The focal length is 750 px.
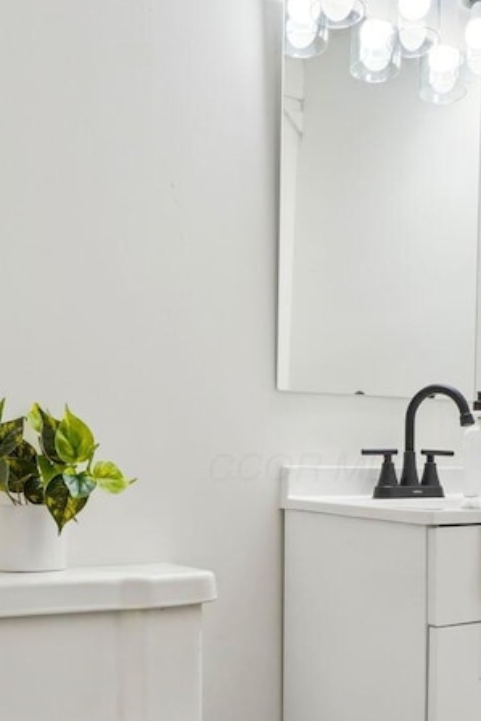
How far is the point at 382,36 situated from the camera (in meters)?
1.57

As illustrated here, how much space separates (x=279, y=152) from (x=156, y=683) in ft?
3.23

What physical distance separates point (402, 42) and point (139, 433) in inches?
37.5

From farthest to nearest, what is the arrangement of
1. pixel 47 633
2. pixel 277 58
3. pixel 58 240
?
pixel 277 58 → pixel 58 240 → pixel 47 633

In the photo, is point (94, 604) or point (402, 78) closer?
point (94, 604)

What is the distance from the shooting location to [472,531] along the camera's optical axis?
101 centimetres

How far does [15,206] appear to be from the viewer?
50.0 inches

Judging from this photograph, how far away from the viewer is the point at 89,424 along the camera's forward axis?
127cm

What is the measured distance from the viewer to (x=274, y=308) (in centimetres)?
145

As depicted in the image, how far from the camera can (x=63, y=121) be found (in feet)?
4.34

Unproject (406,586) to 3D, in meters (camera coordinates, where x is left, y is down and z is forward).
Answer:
(-0.24, 0.33, 1.04)

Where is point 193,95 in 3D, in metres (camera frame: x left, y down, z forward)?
(0.08, -0.46, 1.43)

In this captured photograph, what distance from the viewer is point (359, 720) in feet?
3.65

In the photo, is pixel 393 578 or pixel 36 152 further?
pixel 36 152

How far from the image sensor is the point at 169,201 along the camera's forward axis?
138 cm

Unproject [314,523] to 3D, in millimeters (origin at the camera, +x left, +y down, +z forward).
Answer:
(-130, 288, 1285)

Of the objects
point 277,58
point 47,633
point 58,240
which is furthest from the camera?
point 277,58

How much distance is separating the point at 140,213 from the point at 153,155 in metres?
0.11

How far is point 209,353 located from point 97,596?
521 millimetres

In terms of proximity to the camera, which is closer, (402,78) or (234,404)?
(234,404)

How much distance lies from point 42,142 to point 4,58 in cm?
13

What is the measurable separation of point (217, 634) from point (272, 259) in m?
0.70

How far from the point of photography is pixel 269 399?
56.1 inches
